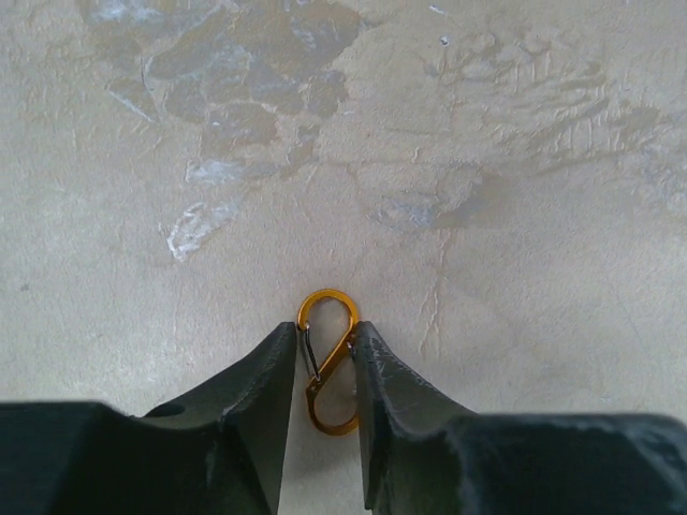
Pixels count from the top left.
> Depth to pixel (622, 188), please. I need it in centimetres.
It's about 16.8 centimetres away.
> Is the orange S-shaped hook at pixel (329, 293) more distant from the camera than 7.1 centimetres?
yes
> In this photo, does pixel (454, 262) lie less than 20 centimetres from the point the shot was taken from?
yes
